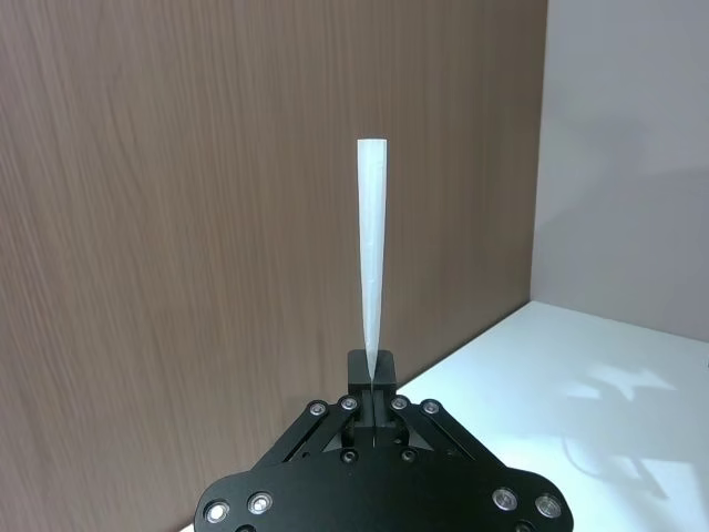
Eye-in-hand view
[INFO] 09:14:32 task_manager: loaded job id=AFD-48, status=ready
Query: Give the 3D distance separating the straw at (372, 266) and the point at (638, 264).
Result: about 0.705 m
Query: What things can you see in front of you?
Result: A gripper, a thin white strip, a wood-grain panel, a white surface and a pale wall.
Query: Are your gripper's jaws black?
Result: Yes, they are black.
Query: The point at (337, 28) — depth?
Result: about 0.412 m
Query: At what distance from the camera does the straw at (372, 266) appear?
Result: about 0.154 m
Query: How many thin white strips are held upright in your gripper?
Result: There is one.
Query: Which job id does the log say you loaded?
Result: The log says the loaded job id is AFD-48.
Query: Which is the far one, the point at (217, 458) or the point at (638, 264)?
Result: the point at (638, 264)
